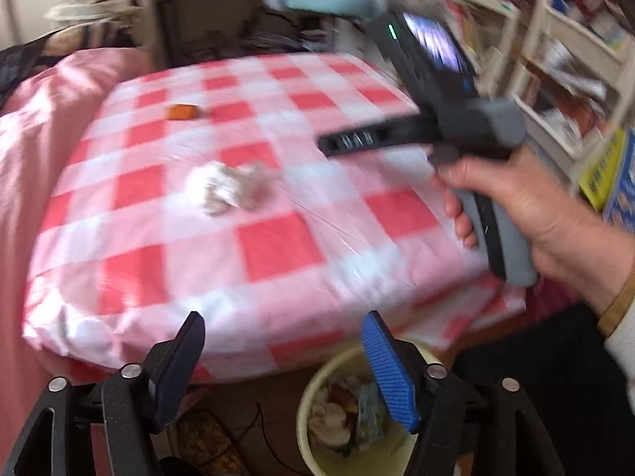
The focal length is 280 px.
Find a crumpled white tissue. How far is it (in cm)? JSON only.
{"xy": [225, 184], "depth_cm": 21.6}
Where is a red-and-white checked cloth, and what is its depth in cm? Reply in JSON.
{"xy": [274, 245], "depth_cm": 20.4}
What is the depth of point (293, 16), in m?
1.259
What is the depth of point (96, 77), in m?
0.388
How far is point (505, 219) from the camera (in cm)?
14.0
